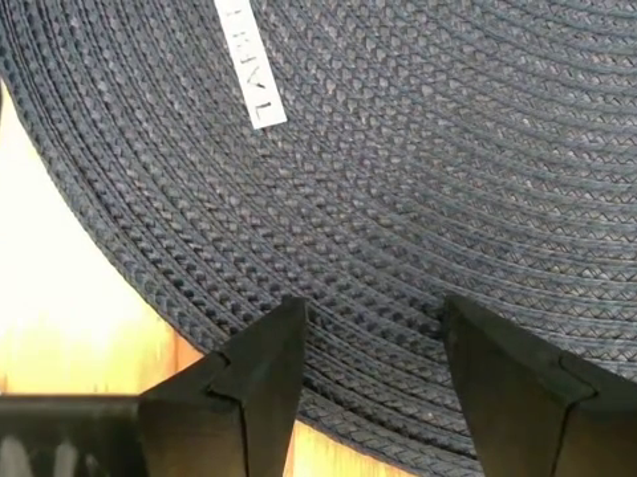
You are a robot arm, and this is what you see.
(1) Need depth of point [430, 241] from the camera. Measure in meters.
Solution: 0.115 meters.
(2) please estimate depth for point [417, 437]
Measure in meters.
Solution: 0.111 meters.
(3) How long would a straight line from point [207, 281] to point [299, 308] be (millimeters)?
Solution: 33 millimeters.
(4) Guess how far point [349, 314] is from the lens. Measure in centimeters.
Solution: 11.5 centimeters.
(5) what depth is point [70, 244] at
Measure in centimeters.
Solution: 12.3 centimeters.
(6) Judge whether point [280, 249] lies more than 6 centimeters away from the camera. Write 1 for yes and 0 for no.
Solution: 1
